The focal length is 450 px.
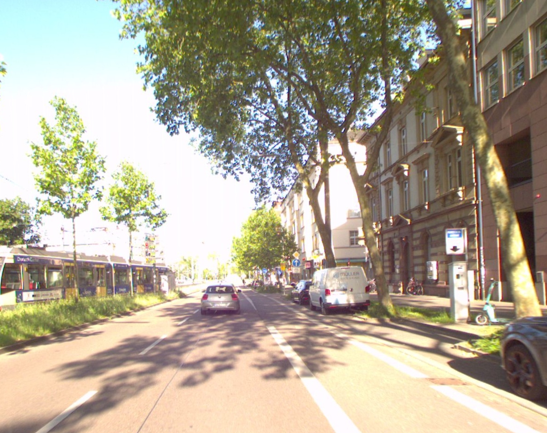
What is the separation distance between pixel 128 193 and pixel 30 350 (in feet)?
57.9

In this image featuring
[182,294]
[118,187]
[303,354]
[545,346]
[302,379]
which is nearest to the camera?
[545,346]

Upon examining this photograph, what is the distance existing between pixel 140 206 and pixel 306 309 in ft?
38.7

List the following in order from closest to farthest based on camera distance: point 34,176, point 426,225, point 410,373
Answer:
point 410,373 < point 34,176 < point 426,225

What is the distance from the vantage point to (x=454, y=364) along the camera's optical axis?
781 cm

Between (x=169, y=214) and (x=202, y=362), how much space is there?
21491 mm

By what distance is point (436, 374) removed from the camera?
7.22 meters

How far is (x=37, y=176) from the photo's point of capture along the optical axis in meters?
17.4

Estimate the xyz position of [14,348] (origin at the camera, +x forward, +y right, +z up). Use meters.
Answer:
(9.30, -5.99, -2.96)

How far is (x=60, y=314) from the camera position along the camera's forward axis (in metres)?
13.9

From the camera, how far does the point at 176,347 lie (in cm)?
972

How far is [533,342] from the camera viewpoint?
18.3 ft

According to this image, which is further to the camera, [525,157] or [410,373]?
[525,157]

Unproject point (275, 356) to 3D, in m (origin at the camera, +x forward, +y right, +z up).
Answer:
(8.64, -0.01, -2.72)

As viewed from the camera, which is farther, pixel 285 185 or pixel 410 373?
pixel 285 185

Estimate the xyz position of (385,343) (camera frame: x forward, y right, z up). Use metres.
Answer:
(10.47, 2.51, -2.91)

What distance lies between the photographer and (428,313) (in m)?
15.6

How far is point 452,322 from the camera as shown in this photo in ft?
43.0

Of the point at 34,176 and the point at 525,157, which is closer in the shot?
the point at 34,176

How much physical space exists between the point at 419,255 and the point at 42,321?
24.6 meters

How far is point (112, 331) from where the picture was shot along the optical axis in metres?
12.7

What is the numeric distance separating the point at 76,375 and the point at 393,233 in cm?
3129

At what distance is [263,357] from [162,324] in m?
7.56
